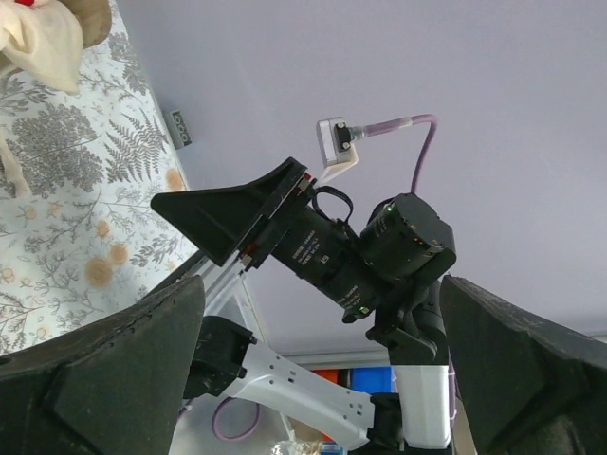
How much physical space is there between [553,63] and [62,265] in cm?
69.8

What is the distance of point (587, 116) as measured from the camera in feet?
1.905

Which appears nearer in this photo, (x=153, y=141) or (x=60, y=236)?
(x=60, y=236)

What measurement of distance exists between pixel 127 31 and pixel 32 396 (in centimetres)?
68.8

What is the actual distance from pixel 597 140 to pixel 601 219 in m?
0.133

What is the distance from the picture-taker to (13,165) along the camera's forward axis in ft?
1.400

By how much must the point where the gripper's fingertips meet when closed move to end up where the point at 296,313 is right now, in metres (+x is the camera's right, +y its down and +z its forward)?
(-0.021, 0.160, 0.708)

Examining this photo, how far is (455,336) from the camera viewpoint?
12.7cm

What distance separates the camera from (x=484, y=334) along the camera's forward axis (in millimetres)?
103

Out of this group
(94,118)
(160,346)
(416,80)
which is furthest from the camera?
(416,80)

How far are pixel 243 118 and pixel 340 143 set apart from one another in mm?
408

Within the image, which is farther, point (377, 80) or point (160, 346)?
point (377, 80)

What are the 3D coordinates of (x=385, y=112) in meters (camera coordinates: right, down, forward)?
(0.134, -0.187, 0.655)

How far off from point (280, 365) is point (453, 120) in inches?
17.68

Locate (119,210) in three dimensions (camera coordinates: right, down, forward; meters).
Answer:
(-0.245, -0.022, 0.559)

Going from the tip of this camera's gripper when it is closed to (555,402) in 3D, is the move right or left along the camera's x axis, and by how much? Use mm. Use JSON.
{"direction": "right", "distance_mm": 38}

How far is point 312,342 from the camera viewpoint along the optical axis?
2.871 ft

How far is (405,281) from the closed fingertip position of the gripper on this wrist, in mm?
215

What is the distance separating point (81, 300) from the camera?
48.3 cm

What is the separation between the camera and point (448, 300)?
135 mm

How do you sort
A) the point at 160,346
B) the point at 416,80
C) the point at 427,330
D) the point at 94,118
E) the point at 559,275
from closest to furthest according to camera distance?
the point at 160,346 < the point at 427,330 < the point at 94,118 < the point at 416,80 < the point at 559,275

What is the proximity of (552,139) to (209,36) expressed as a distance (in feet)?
1.871

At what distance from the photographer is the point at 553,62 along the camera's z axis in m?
0.566

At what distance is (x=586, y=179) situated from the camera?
0.615m

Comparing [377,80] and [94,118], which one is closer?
[94,118]

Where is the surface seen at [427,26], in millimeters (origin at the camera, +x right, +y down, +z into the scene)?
(183, -298, 591)

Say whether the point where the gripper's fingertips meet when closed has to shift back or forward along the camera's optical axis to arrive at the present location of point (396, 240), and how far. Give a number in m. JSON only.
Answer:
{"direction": "forward", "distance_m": 0.165}
